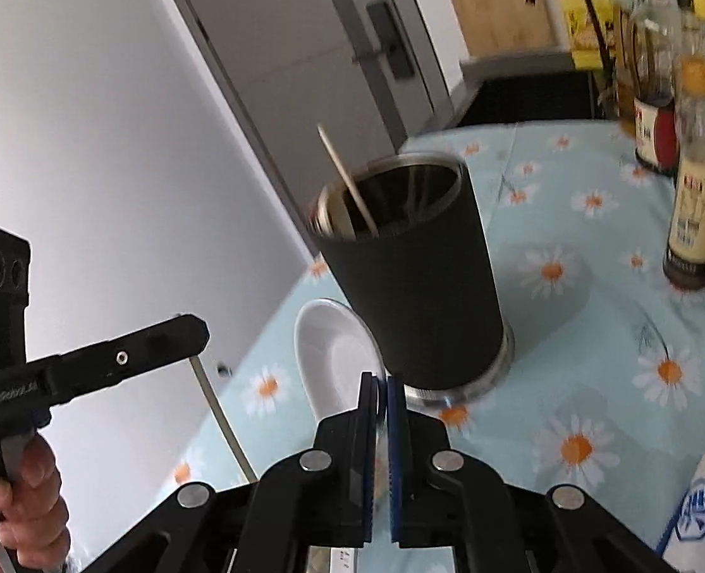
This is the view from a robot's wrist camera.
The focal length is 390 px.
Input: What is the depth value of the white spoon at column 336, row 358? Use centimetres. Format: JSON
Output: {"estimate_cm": 13.7}
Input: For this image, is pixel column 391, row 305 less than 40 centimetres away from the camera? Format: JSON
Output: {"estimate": true}
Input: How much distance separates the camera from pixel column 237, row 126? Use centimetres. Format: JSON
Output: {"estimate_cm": 157.8}
